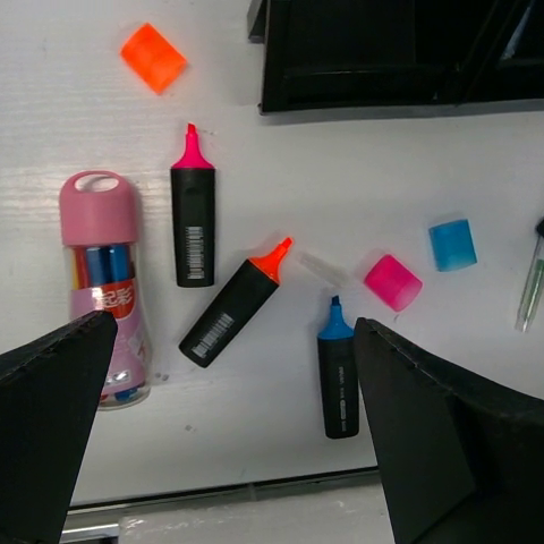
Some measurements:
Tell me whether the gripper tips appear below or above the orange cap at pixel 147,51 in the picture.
The gripper tips appear below the orange cap at pixel 147,51 in the picture.
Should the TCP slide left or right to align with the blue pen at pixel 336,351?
To line up with the blue pen at pixel 336,351, the gripper must shift right.
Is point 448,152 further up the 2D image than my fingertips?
Yes.
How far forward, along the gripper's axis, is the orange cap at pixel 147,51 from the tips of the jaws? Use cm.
The fingertips would draw level with the orange cap at pixel 147,51 after a forward move of 18.2 cm.
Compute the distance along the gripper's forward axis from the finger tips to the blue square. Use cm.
Depth-wise, along the approach, the blue square lies in front of the fingers by 11.9 cm.
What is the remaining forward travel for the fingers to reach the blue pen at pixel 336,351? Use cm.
The axial distance from the jaws to the blue pen at pixel 336,351 is 6.5 cm.
